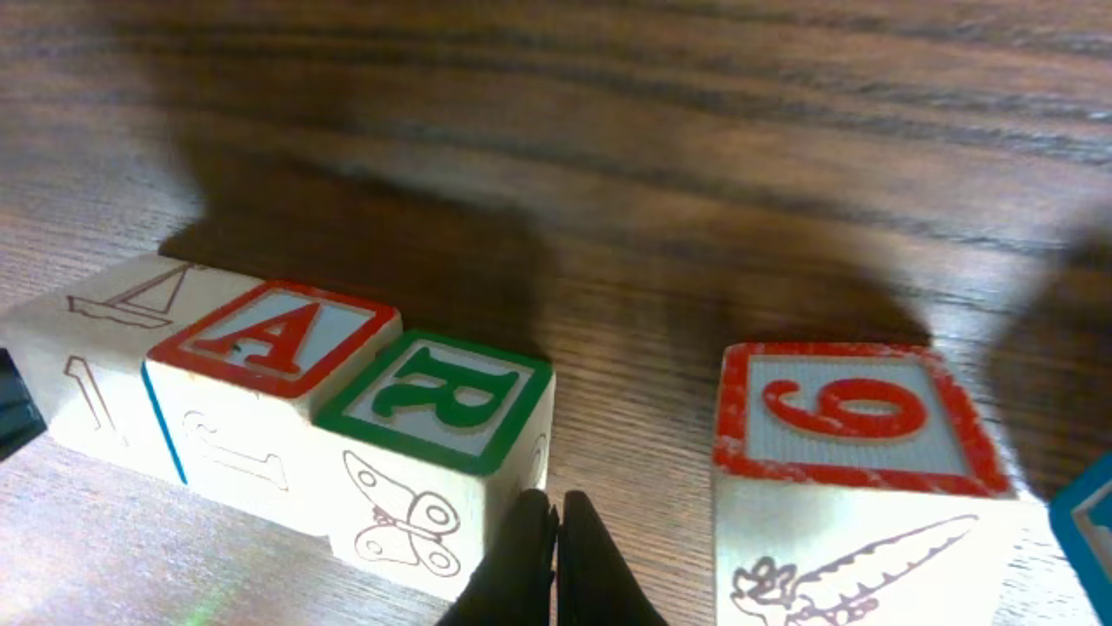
Would a 0.73 inches slot accommodate the green-edged block at (x=438, y=406) widthwise?

No

Say the depth of the numeral block at (x=249, y=371). Give it in inches. Tell me briefly.

3.4 inches, roughly.

